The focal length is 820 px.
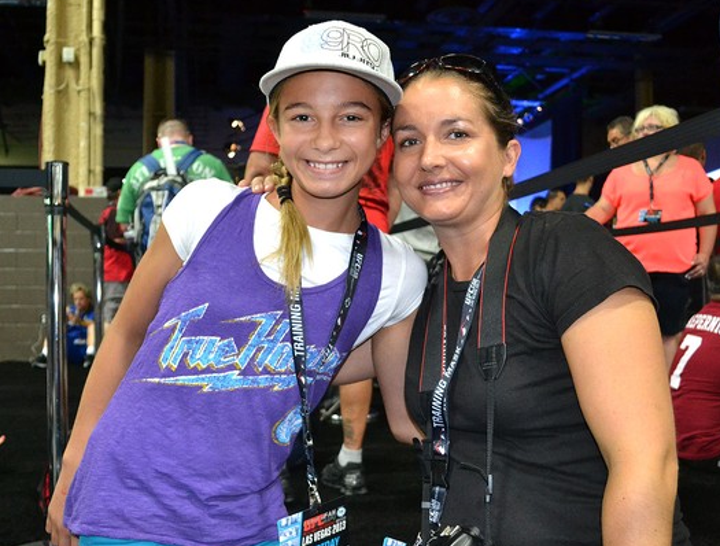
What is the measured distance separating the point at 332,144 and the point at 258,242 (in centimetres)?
24

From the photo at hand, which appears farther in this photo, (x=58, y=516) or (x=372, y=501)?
(x=372, y=501)

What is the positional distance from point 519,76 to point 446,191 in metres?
19.4

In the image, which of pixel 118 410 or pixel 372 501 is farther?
pixel 372 501

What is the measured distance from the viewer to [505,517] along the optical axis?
4.26ft

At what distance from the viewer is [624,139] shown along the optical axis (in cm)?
520

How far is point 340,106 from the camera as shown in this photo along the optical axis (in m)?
1.60

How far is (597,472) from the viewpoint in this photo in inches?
51.2

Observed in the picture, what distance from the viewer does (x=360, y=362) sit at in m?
1.86

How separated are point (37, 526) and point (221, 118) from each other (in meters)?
18.8

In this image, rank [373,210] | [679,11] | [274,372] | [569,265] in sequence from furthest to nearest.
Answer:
[679,11] → [373,210] → [274,372] → [569,265]

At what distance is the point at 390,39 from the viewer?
54.2ft

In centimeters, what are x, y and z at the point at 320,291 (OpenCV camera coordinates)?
(-8, 4, 157)

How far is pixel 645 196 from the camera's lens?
14.3ft

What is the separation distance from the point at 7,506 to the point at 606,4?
14124 millimetres

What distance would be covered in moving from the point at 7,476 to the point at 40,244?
595 cm

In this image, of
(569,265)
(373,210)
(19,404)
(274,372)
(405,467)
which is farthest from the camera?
(19,404)

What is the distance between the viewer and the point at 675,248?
4132 mm

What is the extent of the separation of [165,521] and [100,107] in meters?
8.89

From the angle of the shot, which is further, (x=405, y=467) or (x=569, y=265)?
(x=405, y=467)

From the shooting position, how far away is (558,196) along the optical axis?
8094 millimetres

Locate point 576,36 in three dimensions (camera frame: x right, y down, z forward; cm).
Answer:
(425, -464, 1621)

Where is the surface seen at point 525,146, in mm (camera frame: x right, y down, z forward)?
(3728, -2849, 18512)
